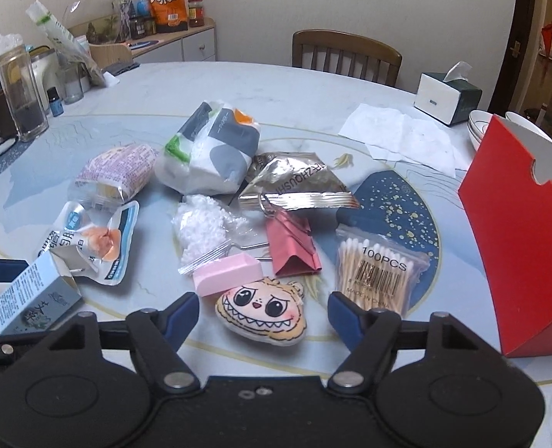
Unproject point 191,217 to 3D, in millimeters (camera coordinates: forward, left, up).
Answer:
(206, 62, 5)

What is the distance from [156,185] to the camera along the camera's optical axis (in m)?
0.270

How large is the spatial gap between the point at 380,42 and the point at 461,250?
1030mm

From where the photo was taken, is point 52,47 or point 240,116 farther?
point 52,47

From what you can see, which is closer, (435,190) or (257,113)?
(435,190)

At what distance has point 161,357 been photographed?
0.204 feet

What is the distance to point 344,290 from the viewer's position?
17.7cm

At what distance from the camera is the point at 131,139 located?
33.9cm

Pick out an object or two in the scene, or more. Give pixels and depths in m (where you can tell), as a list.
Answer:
- foil packet (293, 187): 0.217 m
- red container (521, 237)
- swabs (381, 275): 0.182 m

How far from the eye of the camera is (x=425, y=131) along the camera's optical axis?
1.287 feet

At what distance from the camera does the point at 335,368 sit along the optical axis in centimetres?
15.9

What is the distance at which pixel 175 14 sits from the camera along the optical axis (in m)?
0.867

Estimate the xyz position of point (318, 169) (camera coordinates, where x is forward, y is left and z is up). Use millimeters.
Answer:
(217, -33, 42)

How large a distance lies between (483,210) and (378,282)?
16.3cm

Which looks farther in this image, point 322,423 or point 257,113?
point 257,113

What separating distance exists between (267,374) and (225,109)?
225mm

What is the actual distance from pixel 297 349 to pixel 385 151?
0.271 m

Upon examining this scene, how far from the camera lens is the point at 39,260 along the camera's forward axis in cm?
15.2
